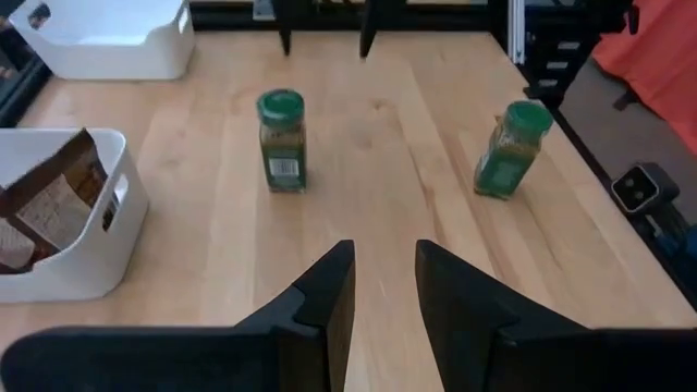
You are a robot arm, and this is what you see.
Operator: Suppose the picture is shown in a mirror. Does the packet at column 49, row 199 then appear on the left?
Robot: no
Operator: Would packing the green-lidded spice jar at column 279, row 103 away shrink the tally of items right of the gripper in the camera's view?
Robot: no
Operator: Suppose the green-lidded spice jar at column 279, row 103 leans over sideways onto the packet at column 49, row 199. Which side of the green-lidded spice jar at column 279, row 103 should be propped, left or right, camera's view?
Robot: left
